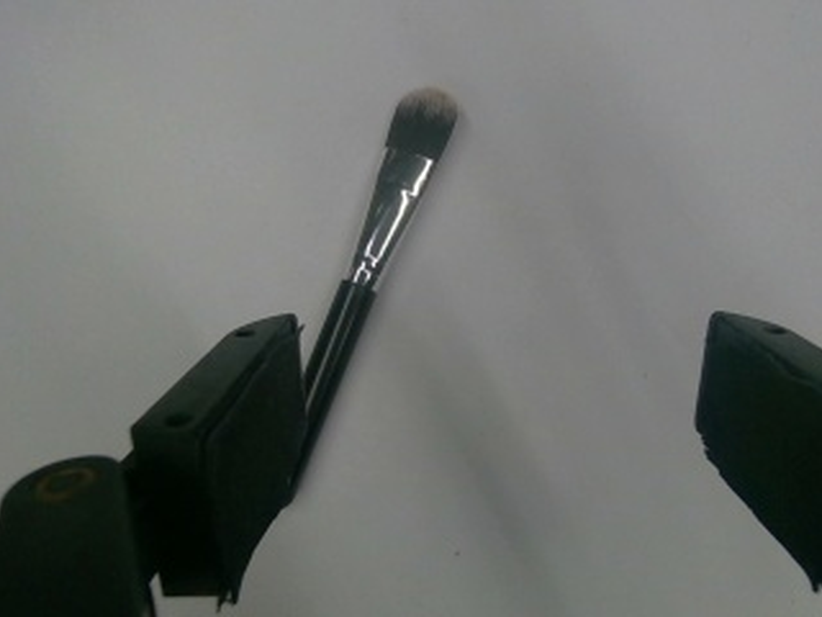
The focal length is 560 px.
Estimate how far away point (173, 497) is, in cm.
6.1
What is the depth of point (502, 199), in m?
0.19
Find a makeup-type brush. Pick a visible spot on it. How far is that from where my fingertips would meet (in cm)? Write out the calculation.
Where the fingertips would meet: at (495, 341), depth ≈ 11.2 cm
Makeup-type brush: at (422, 122), depth ≈ 17.9 cm
Forward = object depth - fingertip depth = 17.9 - 11.2 = 6.7 cm
Right of the fingertips ≈ -1.8 cm
Down from the fingertips ≈ -6.6 cm
Distance = sqrt(forward^2 + right^2 + down^2) = sqrt(6.7^2 + (-1.8)^2 + (-6.6)^2) = 9.6 cm
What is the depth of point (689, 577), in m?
0.19
